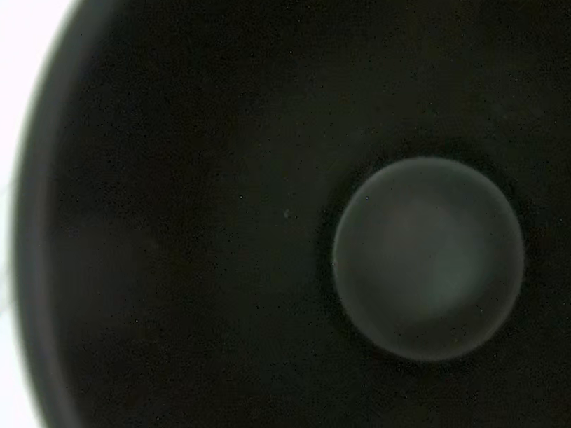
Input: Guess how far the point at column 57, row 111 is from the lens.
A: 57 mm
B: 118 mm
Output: A
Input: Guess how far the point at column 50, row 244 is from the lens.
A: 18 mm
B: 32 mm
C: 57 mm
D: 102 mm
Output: C
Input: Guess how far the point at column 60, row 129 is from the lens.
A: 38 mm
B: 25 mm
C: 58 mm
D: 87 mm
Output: C
